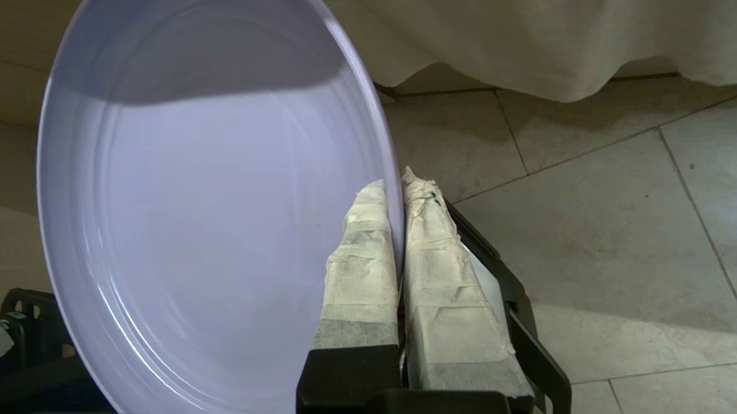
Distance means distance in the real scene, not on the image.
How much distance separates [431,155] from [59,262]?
2.046 ft

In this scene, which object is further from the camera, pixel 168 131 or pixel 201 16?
pixel 168 131

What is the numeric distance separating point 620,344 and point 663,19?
481 mm

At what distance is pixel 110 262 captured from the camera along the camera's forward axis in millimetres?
205

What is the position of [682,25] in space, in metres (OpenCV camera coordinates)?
(0.241, -0.140, 0.309)

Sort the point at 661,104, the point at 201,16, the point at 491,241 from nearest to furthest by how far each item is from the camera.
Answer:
the point at 201,16, the point at 661,104, the point at 491,241

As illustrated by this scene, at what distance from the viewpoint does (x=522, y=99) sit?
66.6cm

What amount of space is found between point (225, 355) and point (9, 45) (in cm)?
47.9

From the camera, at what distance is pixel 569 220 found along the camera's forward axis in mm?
631

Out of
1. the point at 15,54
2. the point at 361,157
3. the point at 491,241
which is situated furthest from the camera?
the point at 491,241

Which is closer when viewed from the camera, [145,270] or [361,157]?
[361,157]

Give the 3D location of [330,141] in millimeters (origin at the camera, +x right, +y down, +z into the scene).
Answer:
(-15, -25, 154)

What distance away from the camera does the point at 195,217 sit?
0.634 ft

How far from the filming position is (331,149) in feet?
0.505

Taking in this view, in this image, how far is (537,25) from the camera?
1.028 ft

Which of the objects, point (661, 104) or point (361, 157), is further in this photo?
point (661, 104)

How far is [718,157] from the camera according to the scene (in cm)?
54.1

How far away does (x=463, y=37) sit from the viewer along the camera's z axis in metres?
0.352

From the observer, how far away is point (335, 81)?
0.479ft

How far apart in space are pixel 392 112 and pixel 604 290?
47.4cm

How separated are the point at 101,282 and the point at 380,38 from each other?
0.319 m

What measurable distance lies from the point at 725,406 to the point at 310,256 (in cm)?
67.7

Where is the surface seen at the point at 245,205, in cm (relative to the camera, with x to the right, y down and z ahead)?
(-5.6, -0.1, 18.1)
